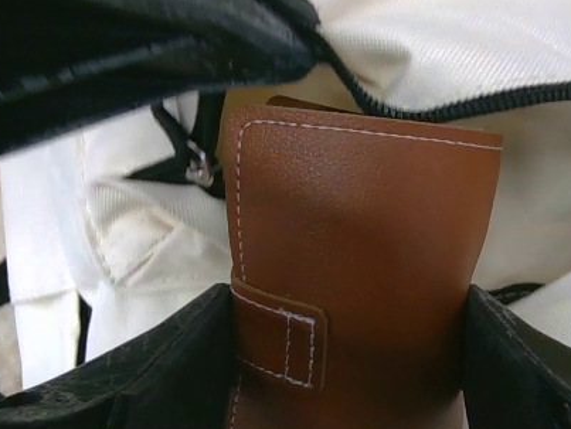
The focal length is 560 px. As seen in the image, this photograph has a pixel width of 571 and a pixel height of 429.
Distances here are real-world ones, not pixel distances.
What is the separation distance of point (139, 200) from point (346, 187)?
91mm

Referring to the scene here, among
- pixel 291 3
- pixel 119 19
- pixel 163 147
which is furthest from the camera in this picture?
pixel 163 147

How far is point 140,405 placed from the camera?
0.08m

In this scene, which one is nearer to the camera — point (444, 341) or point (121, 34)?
point (121, 34)

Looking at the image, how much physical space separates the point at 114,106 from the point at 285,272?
1.95 inches

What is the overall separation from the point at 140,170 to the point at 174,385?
96 millimetres

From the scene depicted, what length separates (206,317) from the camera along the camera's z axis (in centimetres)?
11.8

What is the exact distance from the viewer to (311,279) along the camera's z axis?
12.0cm

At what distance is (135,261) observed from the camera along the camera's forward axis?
0.636ft

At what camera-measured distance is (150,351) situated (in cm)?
9.9

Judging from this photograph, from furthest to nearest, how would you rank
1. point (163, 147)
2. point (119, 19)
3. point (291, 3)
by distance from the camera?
point (163, 147)
point (291, 3)
point (119, 19)

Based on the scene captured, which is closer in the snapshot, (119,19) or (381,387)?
(119,19)

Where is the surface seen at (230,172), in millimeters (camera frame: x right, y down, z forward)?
(-12, -9, 125)

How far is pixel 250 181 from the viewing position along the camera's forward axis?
0.12m

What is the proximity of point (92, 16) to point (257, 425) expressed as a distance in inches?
3.67

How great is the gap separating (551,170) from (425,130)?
0.274ft

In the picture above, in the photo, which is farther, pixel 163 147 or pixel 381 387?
pixel 163 147

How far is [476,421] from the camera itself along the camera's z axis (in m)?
0.12

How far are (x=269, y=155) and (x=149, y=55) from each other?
0.098 feet

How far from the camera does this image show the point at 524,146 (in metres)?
0.17

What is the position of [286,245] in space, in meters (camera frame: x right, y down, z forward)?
(0.001, 0.007, 0.121)

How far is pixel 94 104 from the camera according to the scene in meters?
0.12

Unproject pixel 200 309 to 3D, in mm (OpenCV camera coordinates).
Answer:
(-18, 21, 123)
